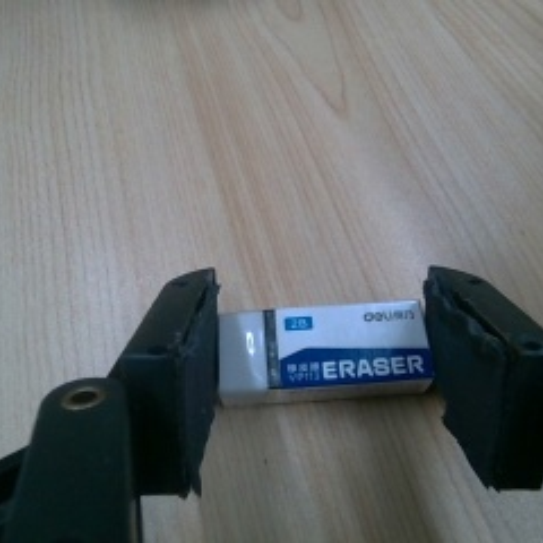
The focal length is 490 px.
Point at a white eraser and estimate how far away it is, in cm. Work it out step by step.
Pixel: (326, 351)
Opposite edges: (322, 306), (327, 398)
Apparent size = √((327 − 322)² + (398 − 306)²) = 92 px
True size ≈ 1.9 cm
Depth = focal length × true size ÷ apparent size = 490 × 1.9 ÷ 92 = 10.1 cm
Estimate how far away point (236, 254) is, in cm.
12.2
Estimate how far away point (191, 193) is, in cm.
13.2
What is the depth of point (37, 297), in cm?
11.6
